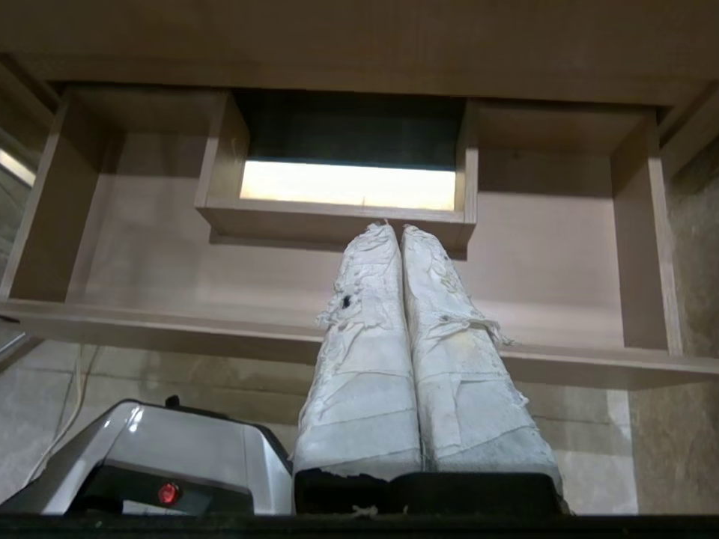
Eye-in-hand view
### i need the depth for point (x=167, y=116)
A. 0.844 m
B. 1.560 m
A.

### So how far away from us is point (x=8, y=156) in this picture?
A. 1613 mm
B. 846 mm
B.

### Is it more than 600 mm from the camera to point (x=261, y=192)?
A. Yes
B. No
A.

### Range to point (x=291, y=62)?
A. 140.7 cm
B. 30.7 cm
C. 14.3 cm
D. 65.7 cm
D.

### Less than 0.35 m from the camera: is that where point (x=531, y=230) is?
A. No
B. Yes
A.

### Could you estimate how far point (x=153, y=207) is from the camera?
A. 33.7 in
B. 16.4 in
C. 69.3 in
A.

